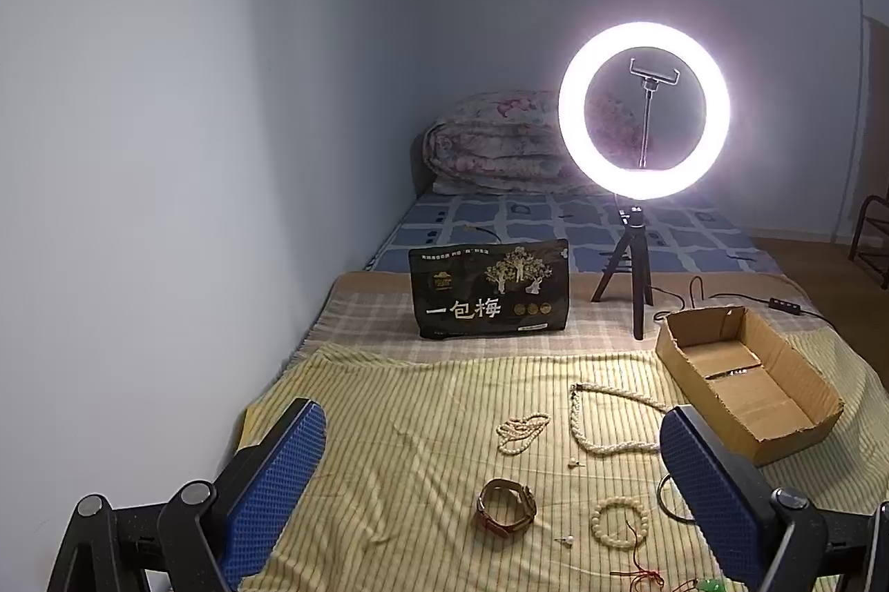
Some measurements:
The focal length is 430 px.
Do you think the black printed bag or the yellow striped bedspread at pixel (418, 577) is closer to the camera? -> the yellow striped bedspread
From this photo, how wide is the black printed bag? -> approximately 14.4 centimetres
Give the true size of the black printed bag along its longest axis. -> approximately 23.6 centimetres
